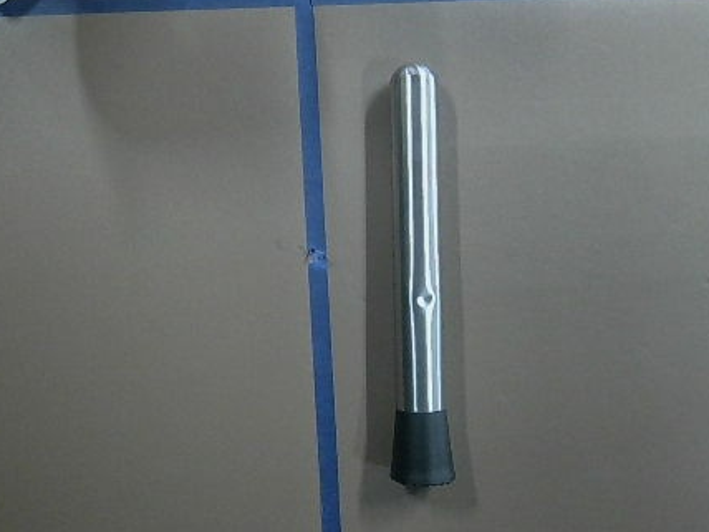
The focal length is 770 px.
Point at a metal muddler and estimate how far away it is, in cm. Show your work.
Position in the image: (419, 430)
Edge pixels: (423, 67), (423, 484)
Apparent size = 484 - 67 = 417 px
Real size ~ 20.4 cm
Distance from the camera = focal length * real size / apparent size = 770 * 20.4 / 417 = 37.7 cm
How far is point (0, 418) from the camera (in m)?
0.385
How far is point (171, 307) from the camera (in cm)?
39.0
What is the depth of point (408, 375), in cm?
38.0
